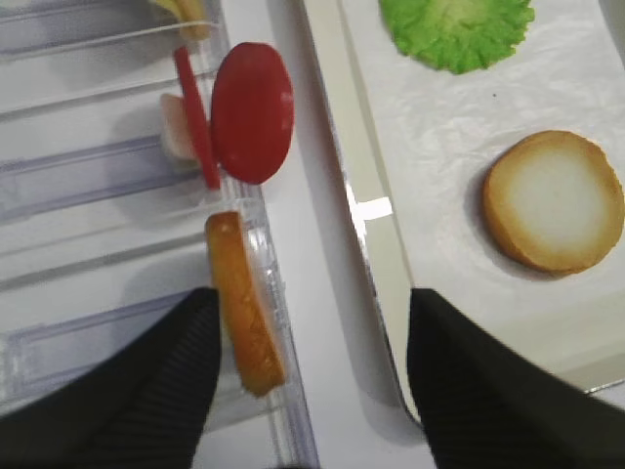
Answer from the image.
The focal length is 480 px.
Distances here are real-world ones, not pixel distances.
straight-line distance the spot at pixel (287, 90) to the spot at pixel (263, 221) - 3.7 inches
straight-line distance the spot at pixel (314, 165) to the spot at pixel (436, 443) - 9.7 inches
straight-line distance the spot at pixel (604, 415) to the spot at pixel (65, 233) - 12.4 inches
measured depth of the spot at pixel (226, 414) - 11.6 inches
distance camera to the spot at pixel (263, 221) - 12.7 inches
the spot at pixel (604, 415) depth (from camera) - 2.6 inches
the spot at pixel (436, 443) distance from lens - 3.9 inches
